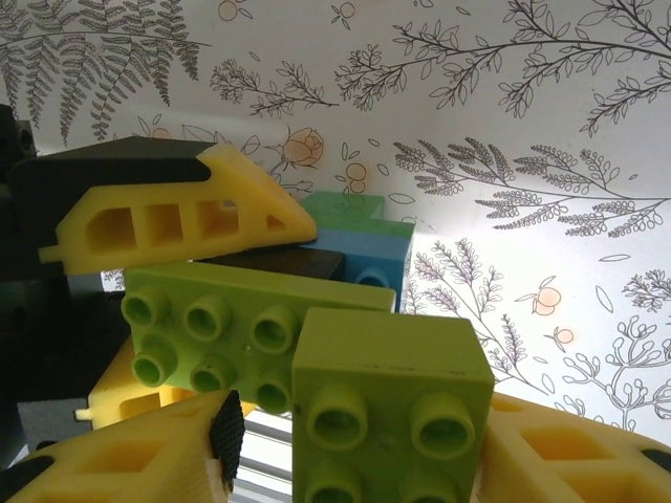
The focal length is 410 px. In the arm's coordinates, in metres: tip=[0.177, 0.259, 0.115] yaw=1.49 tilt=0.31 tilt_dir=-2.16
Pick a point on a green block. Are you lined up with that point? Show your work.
Green block: pixel (241, 326)
Going straight down, the gripper lands at: (343, 407)
Offset right in the picture ~ -0.023 m
Offset up in the picture ~ 0.019 m
Picture right, in the arm's axes = (cos(yaw), sin(yaw)) = (cos(1.49), sin(1.49)) = (0.081, 0.997)
Picture up, in the arm's axes = (-sin(yaw), cos(yaw)) = (-0.997, 0.081)
Move = offset right * picture right + offset up * picture up = -0.023 * (0.081, 0.997) + 0.019 * (-0.997, 0.081) = (-0.021, -0.021) m
Target = tip + move = (0.177, 0.259) + (-0.021, -0.021) = (0.156, 0.238) m
Distance to move = sqrt((-0.021)**2 + (-0.021)**2) = 0.030 m
Lined up (within 0.02 m)? 0.030 >= 0.02, so no
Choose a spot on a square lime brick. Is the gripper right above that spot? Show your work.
Square lime brick: pixel (392, 388)
Going straight down, the gripper lands at: (343, 407)
Offset right in the picture ~ 0.013 m
Offset up in the picture ~ 0.021 m
Picture right, in the arm's axes = (cos(yaw), sin(yaw)) = (cos(1.49), sin(1.49)) = (0.081, 0.997)
Picture up, in the arm's axes = (-sin(yaw), cos(yaw)) = (-0.997, 0.081)
Move = offset right * picture right + offset up * picture up = 0.013 * (0.081, 0.997) + 0.021 * (-0.997, 0.081) = (-0.020, 0.015) m
Target = tip + move = (0.177, 0.259) + (-0.020, 0.015) = (0.157, 0.274) m
Distance to move = sqrt((-0.020)**2 + 0.015**2) = 0.025 m
Lined up (within 0.02 m)? 0.025 >= 0.02, so no
